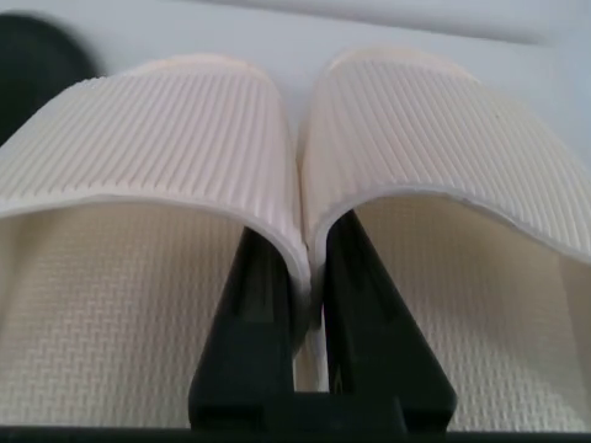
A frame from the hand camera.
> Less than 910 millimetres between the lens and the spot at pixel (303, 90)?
Yes
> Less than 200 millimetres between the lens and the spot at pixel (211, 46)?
No
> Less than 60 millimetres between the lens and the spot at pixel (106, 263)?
No
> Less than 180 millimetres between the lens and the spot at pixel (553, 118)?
No
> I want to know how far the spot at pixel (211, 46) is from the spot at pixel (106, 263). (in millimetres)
The vector from the spot at pixel (211, 46) to the spot at pixel (106, 263) has a length of 271 millimetres.
